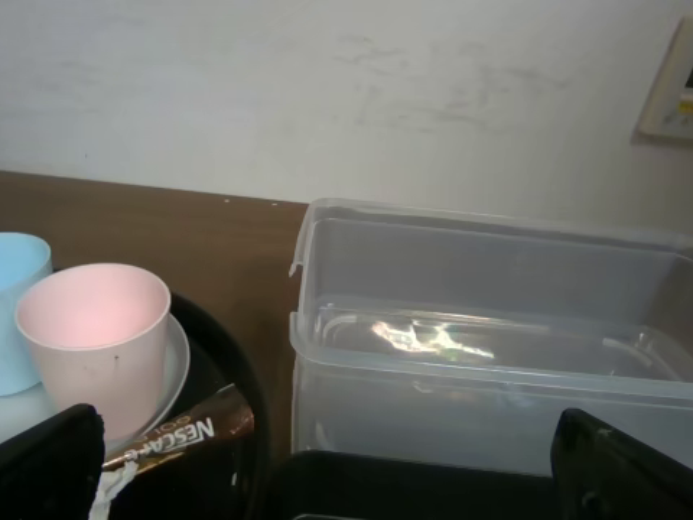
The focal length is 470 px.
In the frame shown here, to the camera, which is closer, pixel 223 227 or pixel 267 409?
pixel 267 409

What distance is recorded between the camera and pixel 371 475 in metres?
0.25

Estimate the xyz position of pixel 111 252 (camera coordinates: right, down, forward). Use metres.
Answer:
(-0.242, -0.008, 0.470)

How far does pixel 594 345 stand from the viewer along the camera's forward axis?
0.43 metres

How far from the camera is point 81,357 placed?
0.22m

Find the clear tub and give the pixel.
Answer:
[517, 347]

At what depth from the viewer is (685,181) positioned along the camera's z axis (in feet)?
2.06

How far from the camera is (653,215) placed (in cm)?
65.4

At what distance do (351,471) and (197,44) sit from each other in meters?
0.50

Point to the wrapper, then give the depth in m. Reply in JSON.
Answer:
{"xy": [178, 435], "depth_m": 0.261}

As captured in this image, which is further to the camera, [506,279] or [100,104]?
[100,104]

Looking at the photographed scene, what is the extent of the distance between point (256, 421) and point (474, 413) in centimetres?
12.9

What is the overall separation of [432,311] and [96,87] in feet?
1.60

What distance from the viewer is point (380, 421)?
0.857ft

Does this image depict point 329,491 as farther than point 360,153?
No

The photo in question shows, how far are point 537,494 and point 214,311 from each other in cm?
27.8

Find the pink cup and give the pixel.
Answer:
(91, 340)

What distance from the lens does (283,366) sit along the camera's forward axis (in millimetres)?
356

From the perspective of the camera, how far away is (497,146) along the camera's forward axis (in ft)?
1.98

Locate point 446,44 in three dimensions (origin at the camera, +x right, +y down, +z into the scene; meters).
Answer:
(0.115, -0.249, 0.544)
